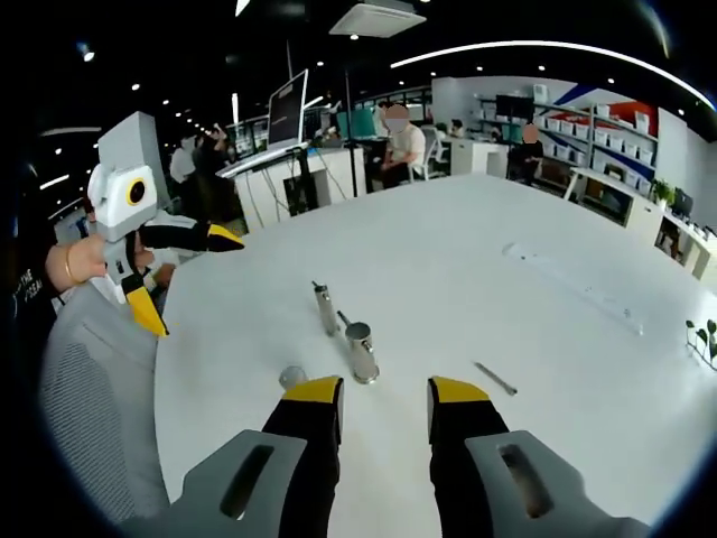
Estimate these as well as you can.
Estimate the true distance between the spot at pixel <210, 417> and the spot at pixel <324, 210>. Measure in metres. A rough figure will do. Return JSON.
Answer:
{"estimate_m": 0.54}
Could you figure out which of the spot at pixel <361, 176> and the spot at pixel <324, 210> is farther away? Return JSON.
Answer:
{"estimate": "spot at pixel <361, 176>"}
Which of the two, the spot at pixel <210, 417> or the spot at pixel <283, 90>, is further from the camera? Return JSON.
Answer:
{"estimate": "spot at pixel <283, 90>"}
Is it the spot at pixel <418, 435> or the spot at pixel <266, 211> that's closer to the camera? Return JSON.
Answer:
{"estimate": "spot at pixel <418, 435>"}
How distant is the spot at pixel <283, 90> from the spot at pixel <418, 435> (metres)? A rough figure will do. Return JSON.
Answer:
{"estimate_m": 0.96}
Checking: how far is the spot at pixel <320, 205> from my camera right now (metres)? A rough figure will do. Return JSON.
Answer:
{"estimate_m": 2.25}
